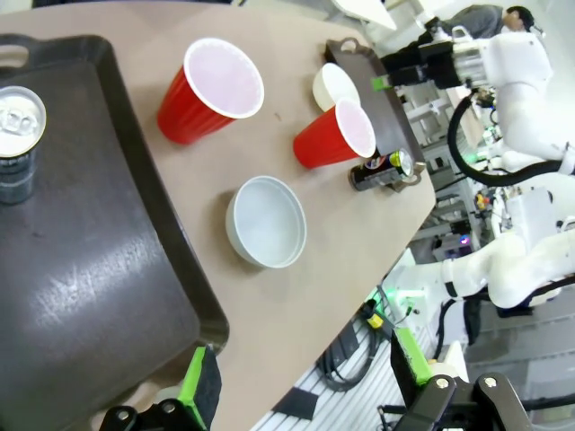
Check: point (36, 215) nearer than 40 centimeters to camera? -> Yep.
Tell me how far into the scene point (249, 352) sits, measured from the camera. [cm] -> 39.6
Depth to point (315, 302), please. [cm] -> 49.1
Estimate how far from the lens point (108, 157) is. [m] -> 0.315
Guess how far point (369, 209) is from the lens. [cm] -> 64.2
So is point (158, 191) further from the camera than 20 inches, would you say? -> Nope.
